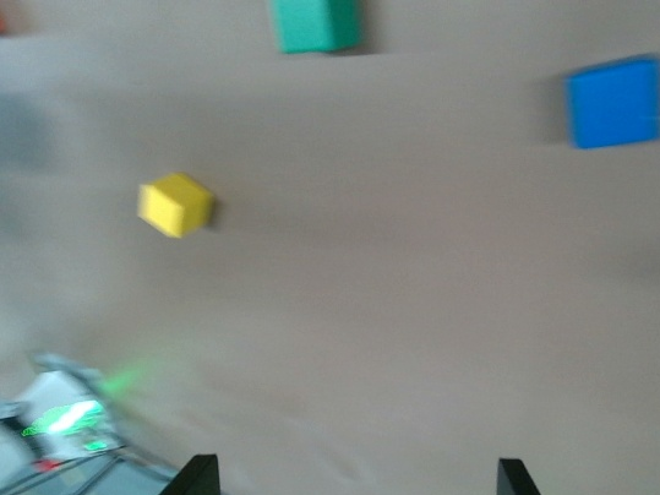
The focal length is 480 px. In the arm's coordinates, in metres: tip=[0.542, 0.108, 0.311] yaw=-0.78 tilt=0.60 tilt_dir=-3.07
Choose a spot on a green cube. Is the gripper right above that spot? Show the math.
Green cube: at (311, 25)
Spot straight below the gripper: (525, 190)
Offset right in the picture ~ -0.166 m
Offset up in the picture ~ 0.124 m
Picture right, in the arm's axes = (cos(yaw), sin(yaw)) = (cos(-0.78), sin(-0.78)) = (0.711, -0.703)
Picture up, in the arm's axes = (-sin(yaw), cos(yaw)) = (0.703, 0.711)
Move = offset right * picture right + offset up * picture up = -0.166 * (0.711, -0.703) + 0.124 * (0.703, 0.711) = (-0.031, 0.205) m
Goal = tip + move = (0.542, 0.108) + (-0.031, 0.205) = (0.511, 0.313) m
Length of the move = sqrt((-0.031)**2 + 0.205**2) = 0.207 m
Lined up (within 0.02 m)? 0.207 >= 0.02, so no
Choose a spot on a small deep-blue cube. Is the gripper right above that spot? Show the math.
Small deep-blue cube: at (614, 101)
Spot straight below the gripper: (525, 190)
Offset right in the picture ~ 0.055 m
Offset up in the picture ~ 0.082 m
Picture right, in the arm's axes = (cos(yaw), sin(yaw)) = (cos(-0.78), sin(-0.78)) = (0.711, -0.703)
Picture up, in the arm's axes = (-sin(yaw), cos(yaw)) = (0.703, 0.711)
Move = offset right * picture right + offset up * picture up = 0.055 * (0.711, -0.703) + 0.082 * (0.703, 0.711) = (0.097, 0.020) m
Goal = tip + move = (0.542, 0.108) + (0.097, 0.020) = (0.639, 0.128) m
Length of the move = sqrt(0.097**2 + 0.020**2) = 0.099 m
Lined up (within 0.02 m)? 0.099 >= 0.02, so no
